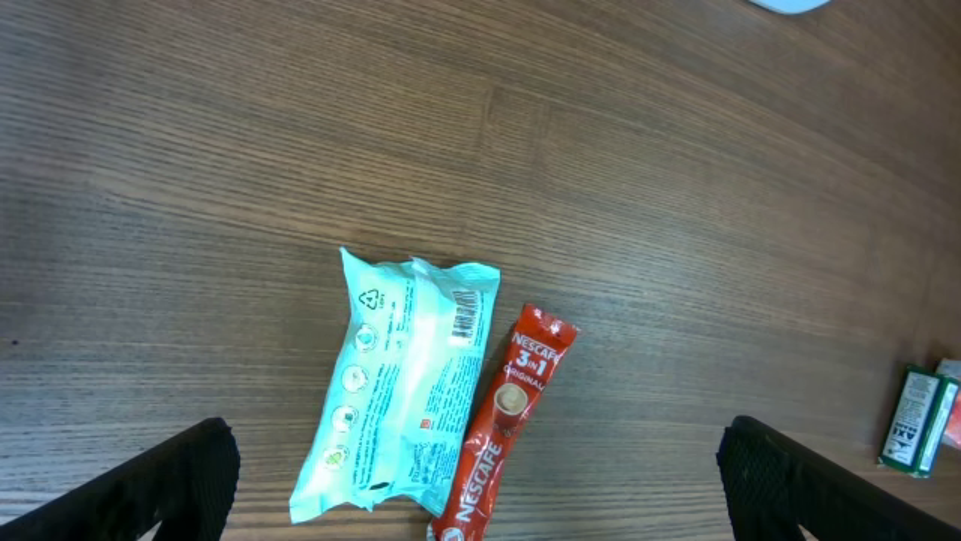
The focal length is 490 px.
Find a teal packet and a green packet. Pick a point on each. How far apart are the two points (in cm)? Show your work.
Teal packet: pixel (385, 451), depth ≈ 23.0 cm
Green packet: pixel (928, 391), depth ≈ 43.9 cm
Difference across the image ≈ 45.3 cm
Depth difference = 43.9 − 23.0 = 20.9 cm
Total distance = √(difference across the image² + depth difference²) = √(45.3² + 20.9²) = 49.9 cm
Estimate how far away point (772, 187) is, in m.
0.360
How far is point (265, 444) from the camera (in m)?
0.234
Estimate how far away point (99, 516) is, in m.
0.063
